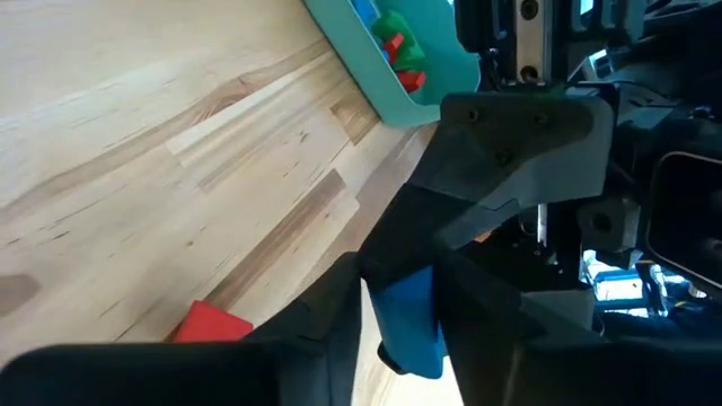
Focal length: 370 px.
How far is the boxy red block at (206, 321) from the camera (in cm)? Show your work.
Physical size ≈ 3.4 cm
Opposite edges: (183, 321), (247, 321)
Size in the image = 247 − 183 = 64 px
Depth = focal length × physical size / size in the image = 370 × 3.4 / 64 = 19.7 cm
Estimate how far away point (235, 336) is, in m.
0.20
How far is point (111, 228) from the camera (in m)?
0.19
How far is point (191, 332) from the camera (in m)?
0.19
